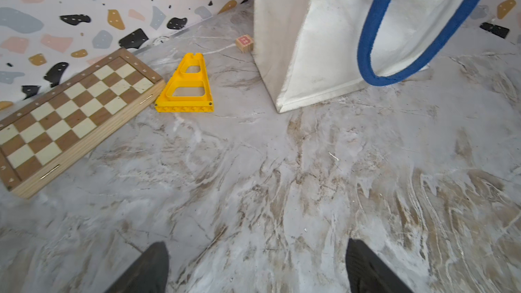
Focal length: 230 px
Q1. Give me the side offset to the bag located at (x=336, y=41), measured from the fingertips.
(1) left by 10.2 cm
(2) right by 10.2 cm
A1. 2

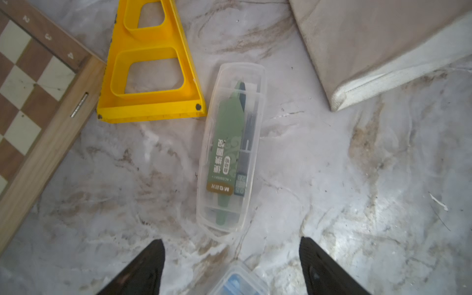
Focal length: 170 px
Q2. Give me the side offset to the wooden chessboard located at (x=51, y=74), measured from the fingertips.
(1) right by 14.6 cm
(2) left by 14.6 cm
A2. 2

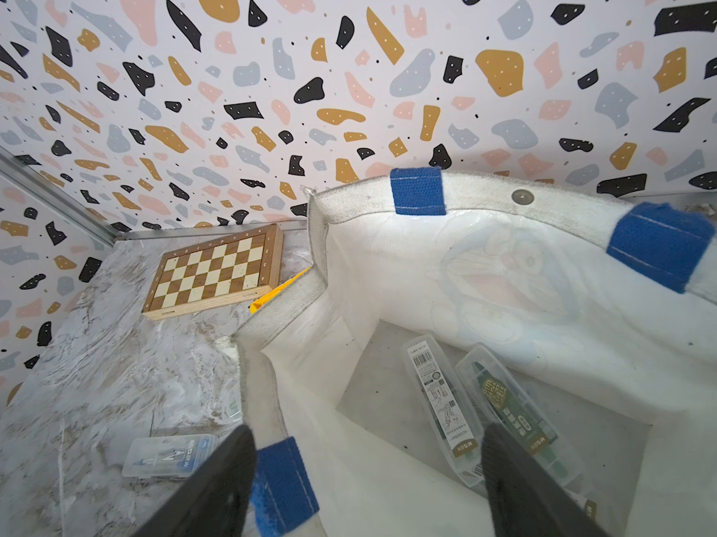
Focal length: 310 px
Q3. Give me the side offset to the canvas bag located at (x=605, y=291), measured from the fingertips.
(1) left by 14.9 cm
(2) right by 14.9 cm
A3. 2

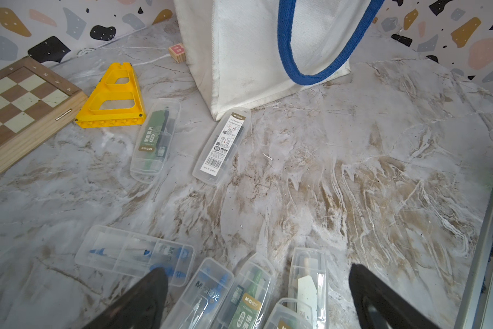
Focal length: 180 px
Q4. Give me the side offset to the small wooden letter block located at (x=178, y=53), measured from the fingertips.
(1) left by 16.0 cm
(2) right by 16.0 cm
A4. 1

